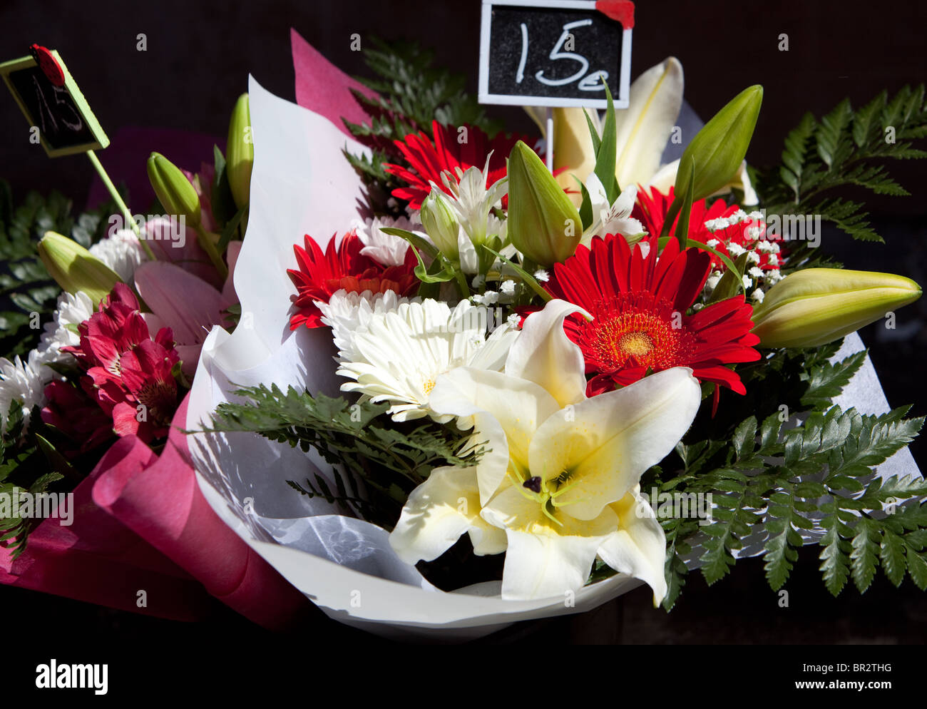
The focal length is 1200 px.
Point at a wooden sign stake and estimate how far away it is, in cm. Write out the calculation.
Location: (550, 139)
Edge pixels: (549, 105), (552, 173)
Size in pixels = √((552 - 549)² + (173 - 105)²) = 68 px
Physical size ≈ 4.2 cm
Depth = focal length × physical size / size in pixels = 1200 × 4.2 / 68 = 74.1 cm
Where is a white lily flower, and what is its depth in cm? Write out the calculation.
Location: (552, 467)
Edge pixels: (410, 562), (688, 370)
Size in pixels = √((688 - 410)² + (562 - 370)²) = 338 px
Physical size ≈ 16.6 cm
Depth = focal length × physical size / size in pixels = 1200 × 16.6 / 338 = 58.9 cm
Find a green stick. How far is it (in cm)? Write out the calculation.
Location: (119, 201)
Edge pixels: (88, 150), (154, 259)
Size in pixels = √((154 - 88)² + (259 - 150)²) = 127 px
Physical size ≈ 7.7 cm
Depth = focal length × physical size / size in pixels = 1200 × 7.7 / 127 = 72.8 cm
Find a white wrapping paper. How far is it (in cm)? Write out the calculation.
Location: (304, 361)
Edge pixels: (254, 83), (454, 640)
Size in pixels = √((454 - 254)² + (640 - 83)²) = 592 px
Physical size ≈ 31.0 cm
Depth = focal length × physical size / size in pixels = 1200 × 31.0 / 592 = 62.8 cm
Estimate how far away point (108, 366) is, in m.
0.66
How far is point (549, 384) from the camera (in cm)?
60.2
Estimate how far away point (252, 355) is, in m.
0.62
